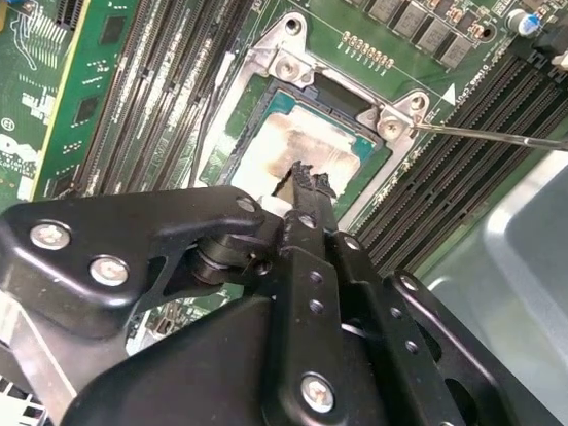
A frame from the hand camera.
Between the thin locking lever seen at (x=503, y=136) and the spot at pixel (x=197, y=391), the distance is 11 centimetres.
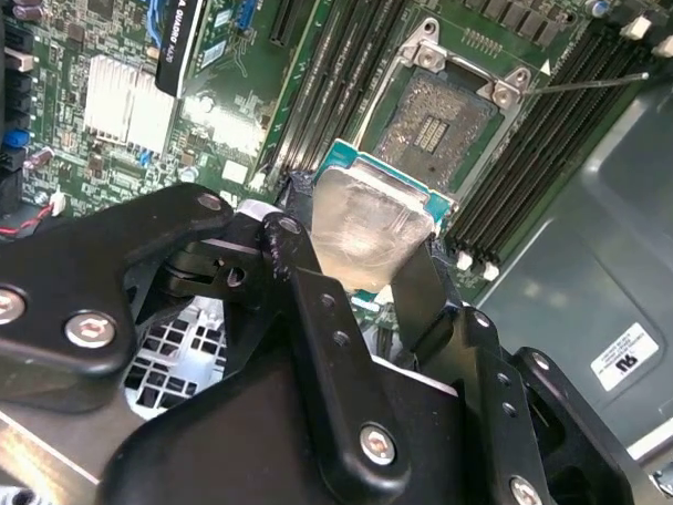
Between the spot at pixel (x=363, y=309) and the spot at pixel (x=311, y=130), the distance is 14 centimetres.
